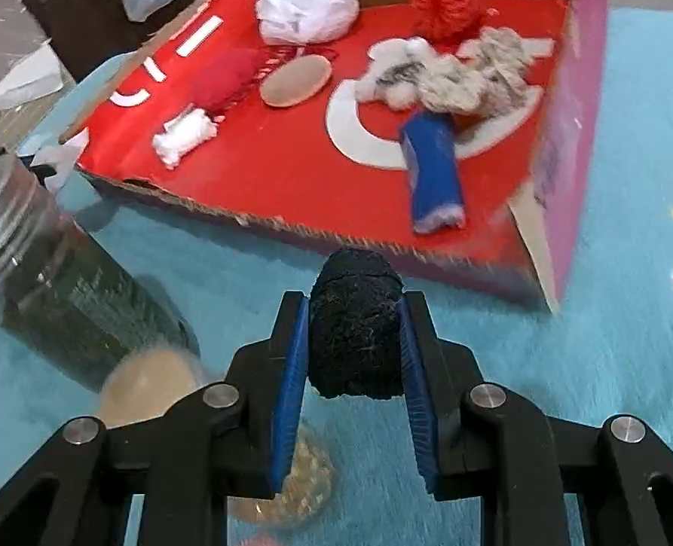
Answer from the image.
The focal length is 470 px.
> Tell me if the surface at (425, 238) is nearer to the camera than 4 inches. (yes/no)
No.
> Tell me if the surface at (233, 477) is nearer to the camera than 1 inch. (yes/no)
No.
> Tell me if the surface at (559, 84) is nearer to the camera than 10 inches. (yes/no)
Yes.
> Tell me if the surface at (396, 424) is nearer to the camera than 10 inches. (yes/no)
Yes.
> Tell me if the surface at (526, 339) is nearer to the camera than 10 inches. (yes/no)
Yes.
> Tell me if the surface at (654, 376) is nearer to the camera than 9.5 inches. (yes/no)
Yes.
